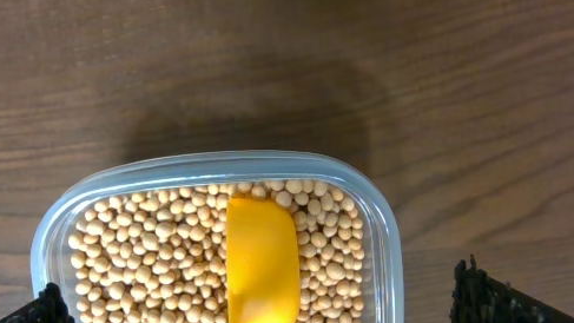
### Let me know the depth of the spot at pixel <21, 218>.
~22.2 cm

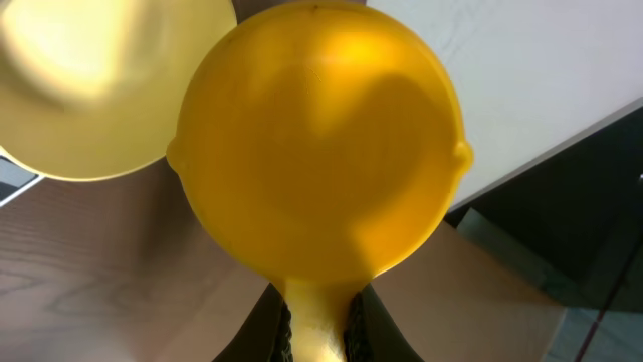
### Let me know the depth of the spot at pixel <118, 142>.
~19.0 cm

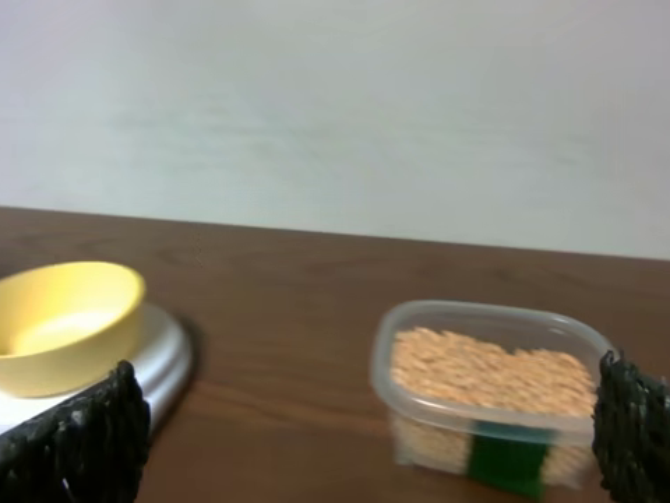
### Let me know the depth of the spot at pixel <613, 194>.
~55.7 cm

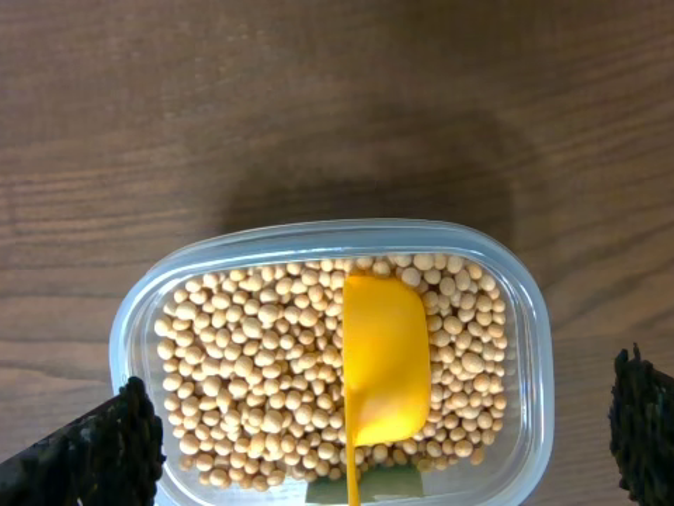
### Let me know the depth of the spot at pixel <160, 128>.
~23.2 cm

